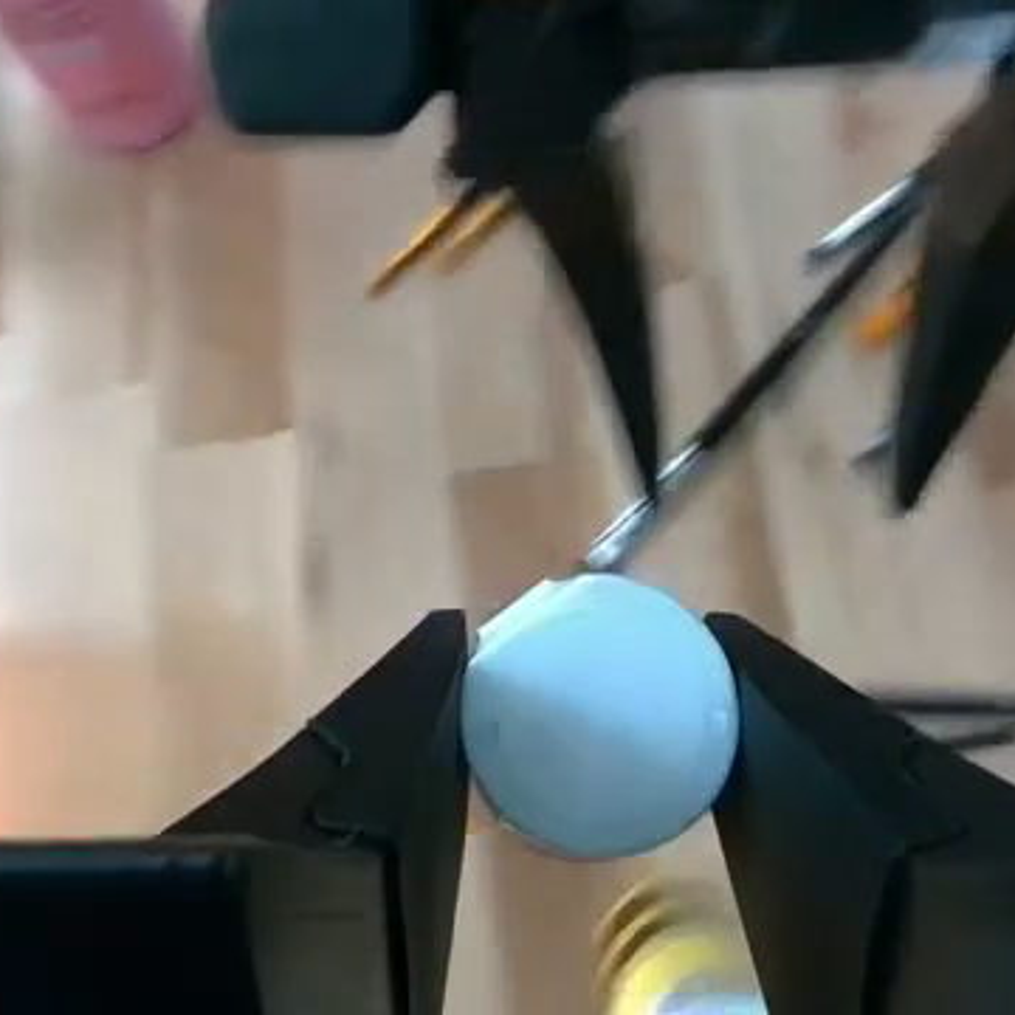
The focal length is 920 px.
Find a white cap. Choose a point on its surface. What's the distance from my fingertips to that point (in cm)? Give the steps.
Where the fingertips would meet: at (590, 676), depth ≈ 11.0 cm
White cap: at (596, 689), depth ≈ 8.8 cm
Forward = object depth - fingertip depth = 8.8 - 11.0 = -2.2 cm
Right of the fingertips ≈ -0.1 cm
Down from the fingertips ≈ -0.2 cm
Distance = √(forward² + right² + down²) = √((-2.2)² + (-0.1)² + (-0.2)²) = 2.2 cm
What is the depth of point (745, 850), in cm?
9.1
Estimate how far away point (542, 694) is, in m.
0.088
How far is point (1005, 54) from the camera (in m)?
0.142
